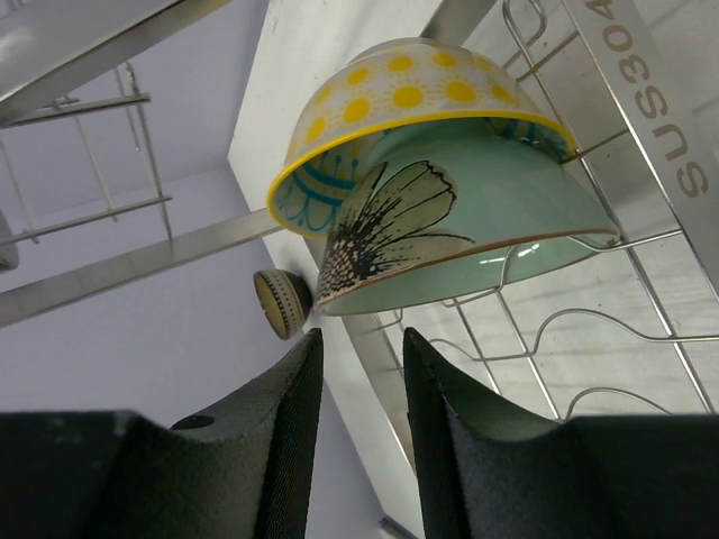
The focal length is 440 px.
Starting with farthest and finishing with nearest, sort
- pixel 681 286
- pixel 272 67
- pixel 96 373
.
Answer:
pixel 96 373
pixel 272 67
pixel 681 286

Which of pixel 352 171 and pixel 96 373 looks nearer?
pixel 352 171

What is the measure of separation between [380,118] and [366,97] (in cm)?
1.3

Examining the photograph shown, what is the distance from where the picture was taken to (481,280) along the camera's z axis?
233 mm

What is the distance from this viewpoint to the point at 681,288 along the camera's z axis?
0.201 m

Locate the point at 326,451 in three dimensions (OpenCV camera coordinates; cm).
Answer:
(-7.6, 31.7, 79.7)

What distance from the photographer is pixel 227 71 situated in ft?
1.707

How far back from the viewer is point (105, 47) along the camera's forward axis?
0.381 feet

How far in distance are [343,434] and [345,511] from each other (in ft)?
0.449

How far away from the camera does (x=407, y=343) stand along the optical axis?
0.135m

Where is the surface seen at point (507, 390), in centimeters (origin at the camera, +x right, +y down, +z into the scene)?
(10.8, 8.9, 34.3)

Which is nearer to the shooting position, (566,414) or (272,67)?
(566,414)

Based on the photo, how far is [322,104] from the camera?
0.151 m

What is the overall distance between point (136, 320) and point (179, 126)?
329 millimetres

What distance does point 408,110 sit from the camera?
0.423ft

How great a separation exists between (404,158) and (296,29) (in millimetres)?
331

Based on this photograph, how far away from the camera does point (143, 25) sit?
11.5 centimetres
